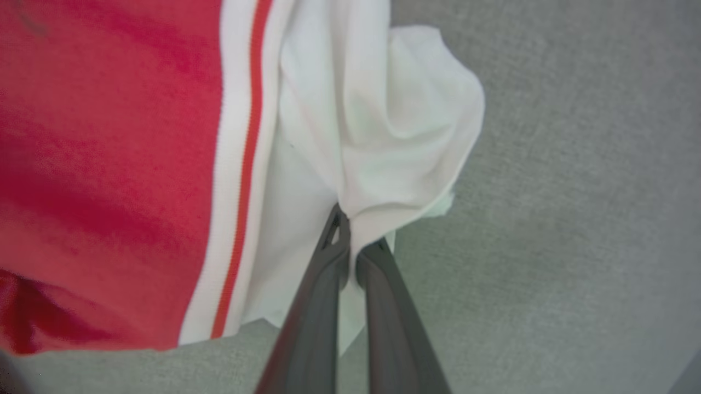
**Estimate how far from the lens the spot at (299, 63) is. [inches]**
3.3 in

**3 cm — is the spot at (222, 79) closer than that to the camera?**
no

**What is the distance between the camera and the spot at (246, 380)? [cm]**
11.4 cm

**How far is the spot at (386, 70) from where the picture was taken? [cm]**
8.3 cm

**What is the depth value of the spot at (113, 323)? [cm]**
9.8 cm

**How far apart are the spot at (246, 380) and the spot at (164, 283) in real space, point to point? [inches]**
2.2 in

